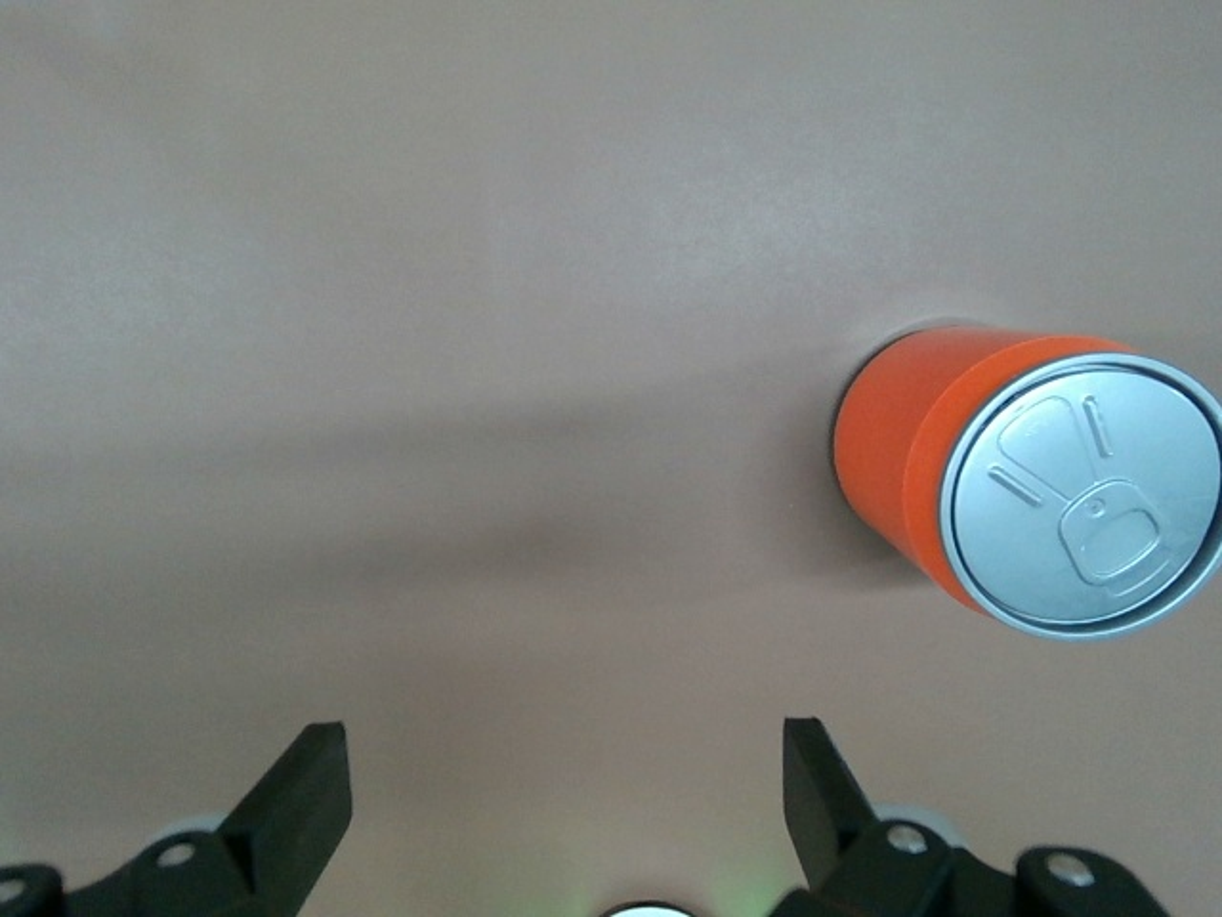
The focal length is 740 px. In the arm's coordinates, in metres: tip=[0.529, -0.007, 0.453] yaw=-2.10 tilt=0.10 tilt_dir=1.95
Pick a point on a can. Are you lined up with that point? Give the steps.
Can: pixel (1032, 488)
Where the gripper would land: (630, 428)
Offset right in the image ≈ 0.226 m
Offset up in the image ≈ -0.004 m
Image right, in the arm's axes = (cos(yaw), sin(yaw)) = (cos(-2.10), sin(-2.10)) = (-0.505, -0.863)
Image up, in the arm's axes = (-sin(yaw), cos(yaw)) = (0.863, -0.505)
Move = offset right * image right + offset up * image up = 0.226 * (-0.505, -0.863) + (-0.004) * (0.863, -0.505) = (-0.118, -0.193) m
Goal = tip + move = (0.529, -0.007) + (-0.118, -0.193) = (0.411, -0.200) m
Distance to move = sqrt((-0.118)^2 + (-0.193)^2) = 0.226 m
Lined up (within 0.02 m)? 0.226 >= 0.02, so no
